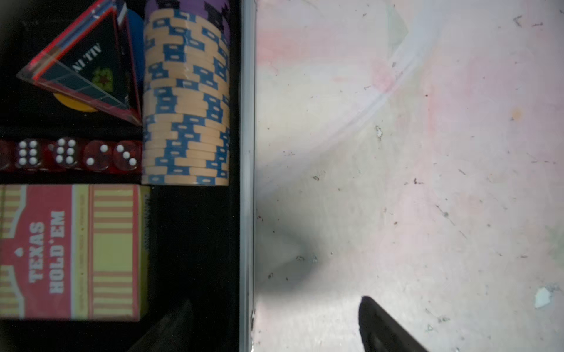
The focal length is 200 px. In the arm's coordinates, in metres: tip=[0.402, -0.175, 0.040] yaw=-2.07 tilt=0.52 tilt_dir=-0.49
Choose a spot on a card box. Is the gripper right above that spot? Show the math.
Card box: at (70, 253)
Spot straight below the gripper: (278, 272)
Offset right in the image ≈ -0.099 m
Offset up in the image ≈ 0.018 m
Image right, in the arm's axes = (cos(yaw), sin(yaw)) = (cos(-2.07), sin(-2.07)) = (-0.479, -0.878)
Image up, in the arm's axes = (-sin(yaw), cos(yaw)) = (0.878, -0.479)
Move = offset right · image right + offset up · image up = -0.099 · (-0.479, -0.878) + 0.018 · (0.878, -0.479) = (0.063, 0.078) m
New position = tip + move = (0.402, -0.175) + (0.063, 0.078) = (0.465, -0.097) m
Length of the move = √(0.063² + 0.078²) = 0.100 m
Lined up (within 0.02 m)? 0.100 ≥ 0.02, so no
